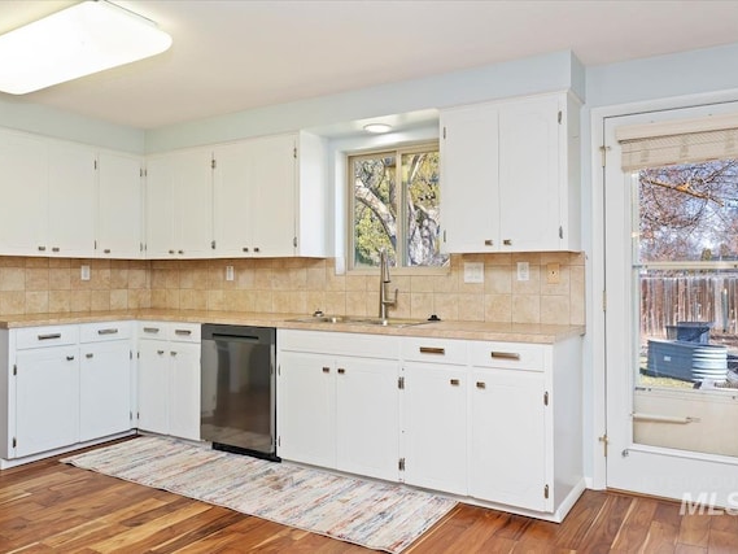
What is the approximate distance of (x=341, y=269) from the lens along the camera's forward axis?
14.0 ft

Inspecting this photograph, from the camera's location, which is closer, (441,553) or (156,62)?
(441,553)

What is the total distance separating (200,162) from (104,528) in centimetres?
262

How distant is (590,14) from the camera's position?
8.63 feet

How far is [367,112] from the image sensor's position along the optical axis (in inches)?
145

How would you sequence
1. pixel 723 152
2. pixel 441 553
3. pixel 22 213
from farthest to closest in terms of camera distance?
pixel 22 213, pixel 723 152, pixel 441 553

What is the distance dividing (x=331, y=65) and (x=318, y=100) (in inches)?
23.2

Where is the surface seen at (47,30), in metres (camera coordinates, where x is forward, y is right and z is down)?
(2.65, -1.42, -1.09)

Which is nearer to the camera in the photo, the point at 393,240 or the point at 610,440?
the point at 610,440

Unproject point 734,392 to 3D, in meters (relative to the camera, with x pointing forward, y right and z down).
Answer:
(3.02, 1.89, 0.60)

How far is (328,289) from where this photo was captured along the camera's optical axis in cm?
425

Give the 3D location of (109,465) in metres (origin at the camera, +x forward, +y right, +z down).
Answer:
(3.73, -1.61, 1.17)

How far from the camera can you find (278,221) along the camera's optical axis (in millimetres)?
4096

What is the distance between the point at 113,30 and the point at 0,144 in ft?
5.91

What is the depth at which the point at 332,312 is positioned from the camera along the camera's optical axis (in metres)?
4.21

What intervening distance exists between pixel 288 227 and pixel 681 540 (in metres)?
2.84

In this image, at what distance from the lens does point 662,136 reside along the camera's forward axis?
3.15m

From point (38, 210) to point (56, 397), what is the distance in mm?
1274

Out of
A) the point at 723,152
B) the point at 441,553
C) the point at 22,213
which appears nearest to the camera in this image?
the point at 441,553

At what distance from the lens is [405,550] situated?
2552mm

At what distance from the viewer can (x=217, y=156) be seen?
438 cm

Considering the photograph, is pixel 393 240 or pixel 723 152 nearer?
pixel 723 152

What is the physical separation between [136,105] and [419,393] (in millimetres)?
2777
